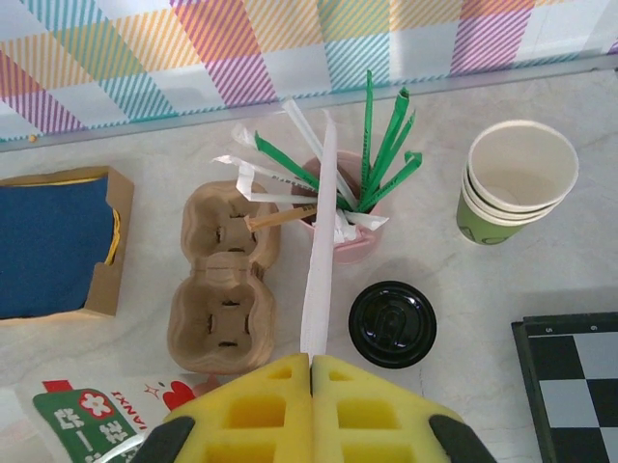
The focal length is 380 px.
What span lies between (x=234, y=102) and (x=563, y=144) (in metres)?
0.466

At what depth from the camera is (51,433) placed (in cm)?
19.9

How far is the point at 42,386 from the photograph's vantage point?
0.230 meters

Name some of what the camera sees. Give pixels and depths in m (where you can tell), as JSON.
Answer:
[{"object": "pink straw holder", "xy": [340, 241]}, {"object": "white paper-wrapped straw", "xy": [319, 251], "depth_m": 0.135}, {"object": "brown pulp cup carrier", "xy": [224, 279], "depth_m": 0.408}, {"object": "lid", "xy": [392, 325], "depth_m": 0.412}]

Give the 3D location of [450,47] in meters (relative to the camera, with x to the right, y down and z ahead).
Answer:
(0.202, -0.256, 0.521)

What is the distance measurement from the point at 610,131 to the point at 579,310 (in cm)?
23.8

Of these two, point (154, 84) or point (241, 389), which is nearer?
point (241, 389)

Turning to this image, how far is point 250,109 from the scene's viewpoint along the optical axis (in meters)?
0.611

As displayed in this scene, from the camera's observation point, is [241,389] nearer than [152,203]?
Yes

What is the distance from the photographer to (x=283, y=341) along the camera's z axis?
455 mm

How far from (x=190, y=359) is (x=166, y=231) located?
0.721 feet

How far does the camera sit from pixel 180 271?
0.515 meters

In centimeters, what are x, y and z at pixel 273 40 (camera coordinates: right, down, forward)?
(-4.2, -26.0, 51.0)

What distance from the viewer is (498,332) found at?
1.357 ft

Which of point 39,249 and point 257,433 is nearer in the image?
point 257,433

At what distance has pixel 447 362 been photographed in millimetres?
412

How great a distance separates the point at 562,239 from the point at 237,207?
0.384 m

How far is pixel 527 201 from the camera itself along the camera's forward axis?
1.219 feet
